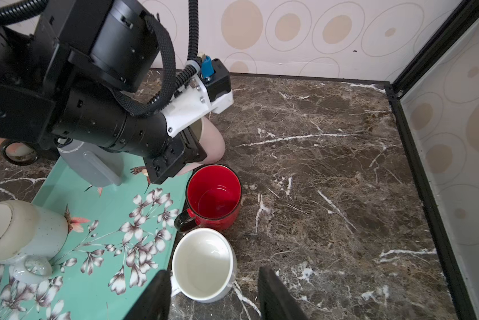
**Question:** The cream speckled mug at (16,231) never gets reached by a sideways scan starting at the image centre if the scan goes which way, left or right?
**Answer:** right

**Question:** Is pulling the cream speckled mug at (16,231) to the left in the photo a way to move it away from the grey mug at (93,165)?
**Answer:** yes

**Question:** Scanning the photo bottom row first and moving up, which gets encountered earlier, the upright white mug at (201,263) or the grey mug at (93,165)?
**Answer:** the upright white mug

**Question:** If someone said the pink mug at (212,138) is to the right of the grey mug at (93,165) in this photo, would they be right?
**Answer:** yes

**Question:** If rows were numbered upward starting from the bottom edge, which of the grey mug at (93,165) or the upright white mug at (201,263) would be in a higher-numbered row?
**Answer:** the grey mug

